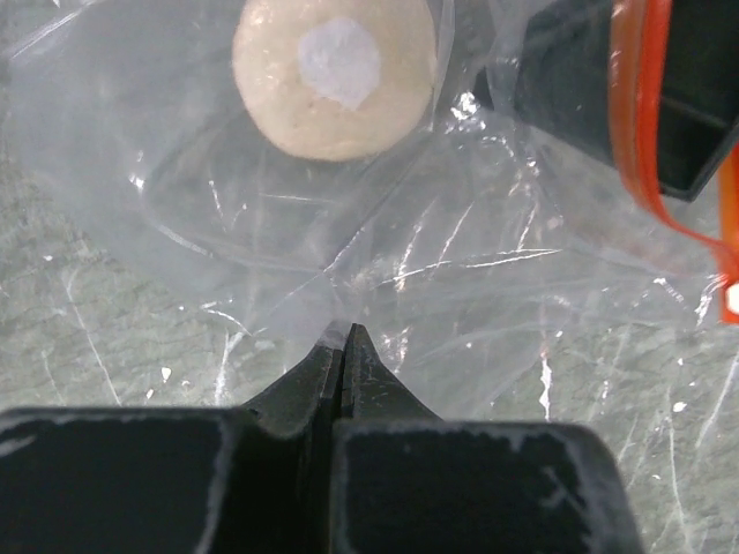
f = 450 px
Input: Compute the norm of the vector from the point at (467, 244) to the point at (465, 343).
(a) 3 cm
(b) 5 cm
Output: b
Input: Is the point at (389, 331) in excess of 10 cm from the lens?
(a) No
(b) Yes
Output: b
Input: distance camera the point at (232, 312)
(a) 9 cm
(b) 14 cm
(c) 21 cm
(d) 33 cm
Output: c
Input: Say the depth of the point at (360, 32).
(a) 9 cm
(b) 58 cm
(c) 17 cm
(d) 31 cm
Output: c
